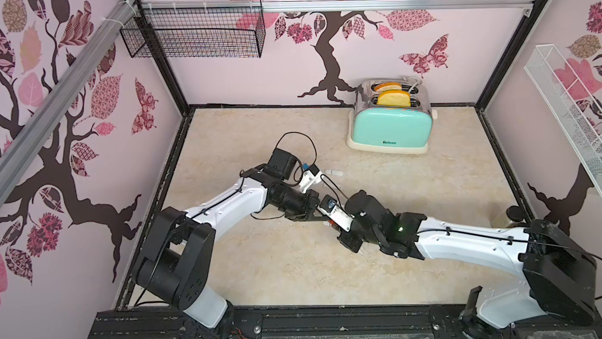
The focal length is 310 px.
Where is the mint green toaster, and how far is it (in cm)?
(389, 115), 97.2 cm
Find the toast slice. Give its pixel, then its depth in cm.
(394, 98), 98.2 cm
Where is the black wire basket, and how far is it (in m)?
(202, 24), 0.959 m
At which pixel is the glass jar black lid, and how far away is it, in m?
(515, 213), 0.845 m
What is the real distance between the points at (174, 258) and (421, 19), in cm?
94.8
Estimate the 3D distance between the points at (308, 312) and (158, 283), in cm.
45.7
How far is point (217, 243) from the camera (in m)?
0.892
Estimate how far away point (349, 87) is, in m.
1.219
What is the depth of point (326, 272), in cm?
84.4
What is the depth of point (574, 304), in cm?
41.9
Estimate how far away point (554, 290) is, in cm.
42.1
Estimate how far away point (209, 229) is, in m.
0.466
